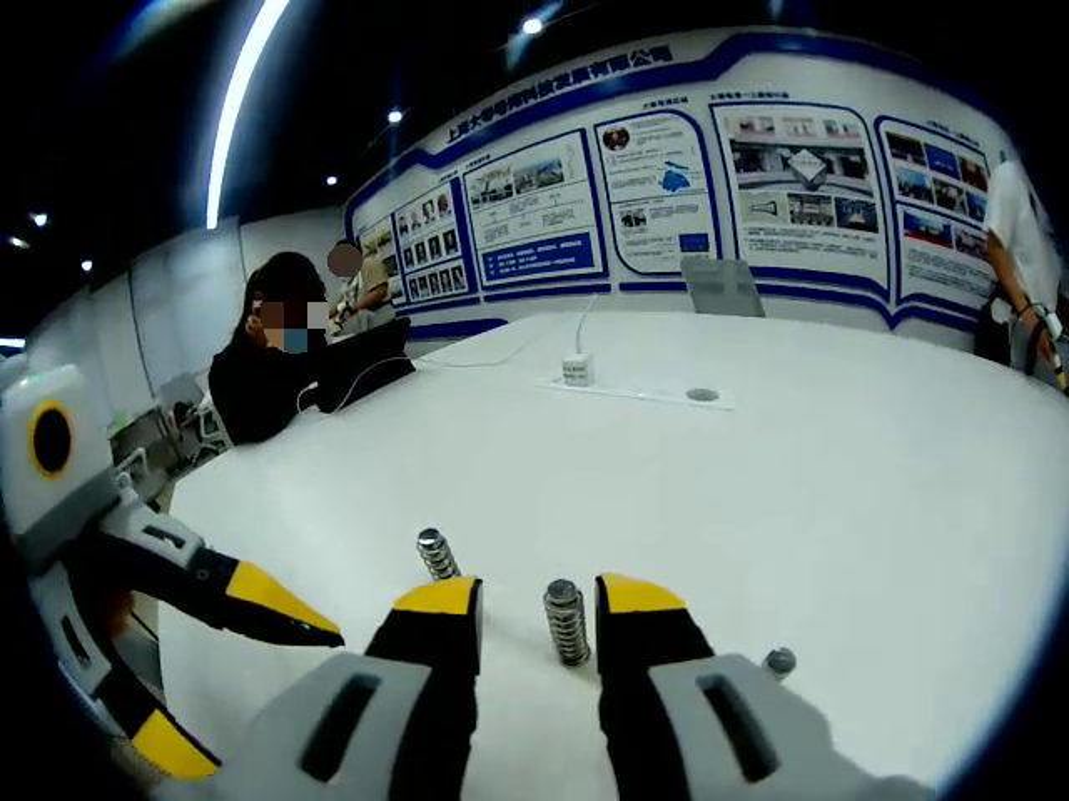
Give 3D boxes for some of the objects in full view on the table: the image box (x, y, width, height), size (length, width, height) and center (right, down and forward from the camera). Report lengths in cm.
1. metal spring bolt: [543, 579, 47, 87], [1.3, 1.1, 5.8], [1.5, 9.8, 12.6] cm

